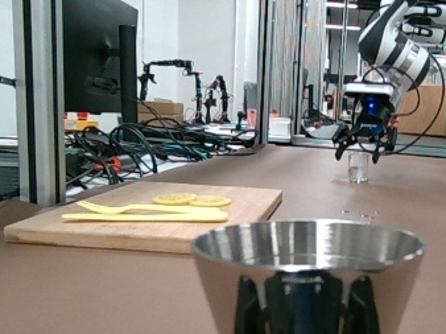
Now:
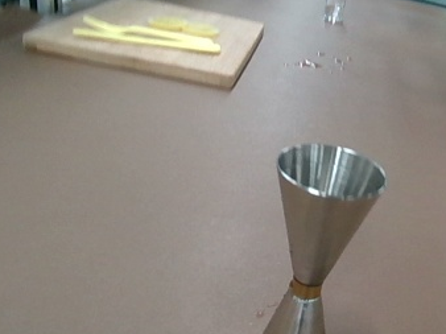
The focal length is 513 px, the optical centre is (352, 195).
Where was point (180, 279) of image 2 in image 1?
out of view
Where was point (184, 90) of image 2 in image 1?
[179, 264]
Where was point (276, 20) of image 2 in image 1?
[297, 187]
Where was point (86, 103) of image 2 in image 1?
[51, 292]
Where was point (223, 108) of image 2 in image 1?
hidden
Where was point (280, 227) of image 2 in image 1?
out of view
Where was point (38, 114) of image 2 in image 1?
out of view
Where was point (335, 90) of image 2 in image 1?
hidden
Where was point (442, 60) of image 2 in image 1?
out of view
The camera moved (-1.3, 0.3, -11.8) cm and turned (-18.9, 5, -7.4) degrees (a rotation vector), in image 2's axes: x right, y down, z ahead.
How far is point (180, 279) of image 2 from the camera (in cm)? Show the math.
Same point in image 1: out of view, so can't triangulate
Depth ≈ 31.1 cm
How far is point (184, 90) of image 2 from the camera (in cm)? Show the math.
Same point in image 1: (179, 264)
Lens distortion: small
With the camera's turn undone = (179, 264) rotated by (18.9, -5, 7.4) degrees = (127, 65)
Disparity in x = 127 - 184 = -57 px
Pixels from centre = 127 - 352 = -225 px
Depth = (focal length · move right - pixels from centre · move ahead) / disparity = (513 · (-1.3) - (-225) · (-11.8)) / (-57) = (-666.9 - 2655) / (-57) = -3321.9 / (-57) = 58.3 cm
